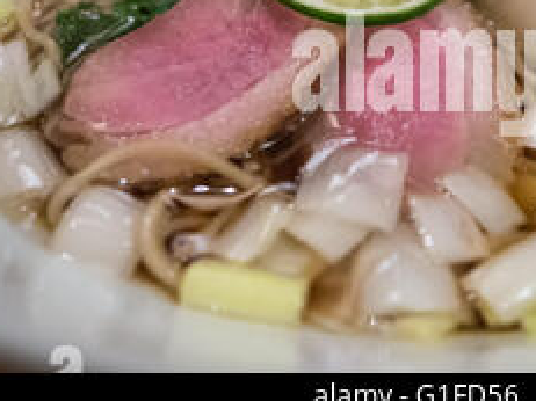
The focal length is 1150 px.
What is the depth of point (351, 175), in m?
0.213
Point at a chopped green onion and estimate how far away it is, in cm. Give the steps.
Position in the image: (242, 293)
Opposite edges: (182, 281), (305, 302)
Size in pixels = √((305 − 182)² + (302 − 281)²) = 125 px
Actual size ≈ 2.1 cm
Distance from the camera = focal length × actual size ÷ size in pixels = 1150 × 2.1 ÷ 125 = 19.3 cm
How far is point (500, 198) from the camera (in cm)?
21.7
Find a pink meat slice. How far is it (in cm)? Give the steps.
Position in the image: (189, 79)
Opposite edges: (63, 151), (312, 22)
Size in pixels = √((312 − 63)² + (151 − 22)²) = 280 px
Actual size ≈ 5.5 cm
Distance from the camera = focal length × actual size ÷ size in pixels = 1150 × 5.5 ÷ 280 = 22.6 cm
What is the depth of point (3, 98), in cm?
22.9
